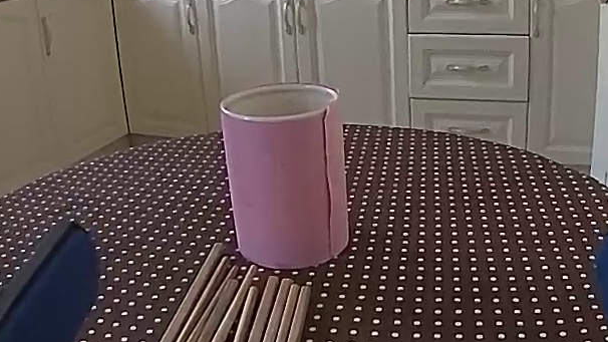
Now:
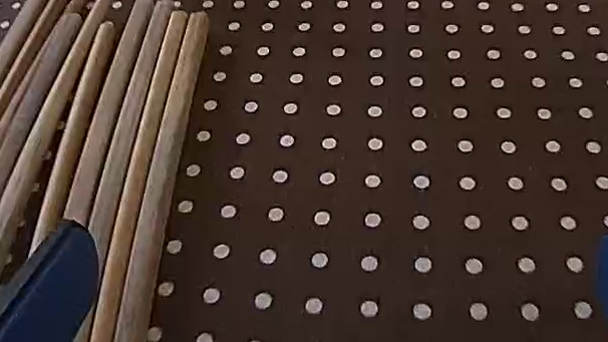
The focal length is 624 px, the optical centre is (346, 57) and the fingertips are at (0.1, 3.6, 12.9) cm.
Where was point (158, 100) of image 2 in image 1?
[286, 332]
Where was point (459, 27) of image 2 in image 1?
[463, 306]
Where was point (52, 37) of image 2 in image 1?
[219, 295]
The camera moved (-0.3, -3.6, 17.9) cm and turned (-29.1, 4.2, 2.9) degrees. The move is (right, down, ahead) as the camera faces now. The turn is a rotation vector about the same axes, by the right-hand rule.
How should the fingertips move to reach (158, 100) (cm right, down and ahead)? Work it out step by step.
Match in image 1: (286, 332)
Lens distortion: too large to triangulate
Depth by eye ≈ 16.8 cm
Right of the camera ≈ -5.3 cm
Down from the camera ≈ 1.2 cm
From the fingertips = (right, down, depth) − fingertips = (-5.3, 1.2, 16.8) − (0.1, 3.6, 12.9) = (-5.4, -2.4, 3.9) cm
Is that point where the fingertips would close? no
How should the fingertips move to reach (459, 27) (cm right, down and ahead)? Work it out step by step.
Match in image 1: (463, 306)
Lens distortion: too large to triangulate
Depth by eye ≈ 19.6 cm
Right of the camera = (x − centre x) × depth / focal length = (459 − 346) × 19.6 / 624 = 3.5 cm
Down from the camera = (y − centre y) × depth / focal length = (27 − 57) × 19.6 / 624 = -0.9 cm
From the fingertips = (right, down, depth) − fingertips = (3.5, -0.9, 19.6) − (0.1, 3.6, 12.9) = (3.4, -4.5, 6.7) cm
Is that point where the fingertips would close? no
